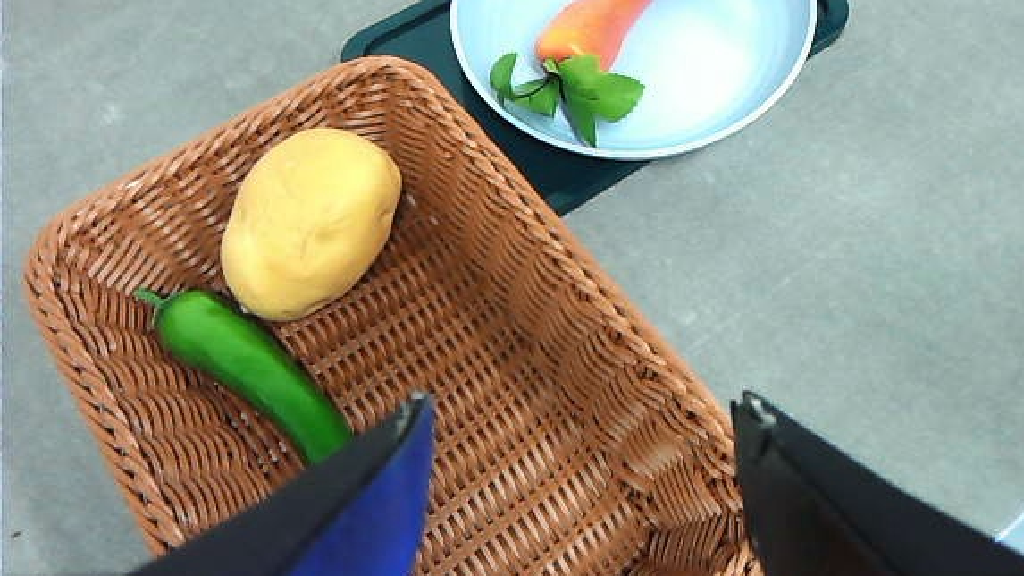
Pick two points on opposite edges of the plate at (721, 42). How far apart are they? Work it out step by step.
True size ≈ 20.6 cm
Edges: (451, 15), (815, 15)
Size in the image = 815 − 451 = 364 px
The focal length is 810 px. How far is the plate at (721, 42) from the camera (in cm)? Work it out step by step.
Depth = focal length × true size / size in the image = 810 × 20.6 / 364 = 45.8 cm
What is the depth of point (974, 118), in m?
0.458
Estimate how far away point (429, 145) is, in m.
0.395
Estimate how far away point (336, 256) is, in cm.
35.0
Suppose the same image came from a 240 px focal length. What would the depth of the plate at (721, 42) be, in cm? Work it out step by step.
Depth = focal length × true size / size in the image = 240 × 20.6 / 364 = 13.6 cm
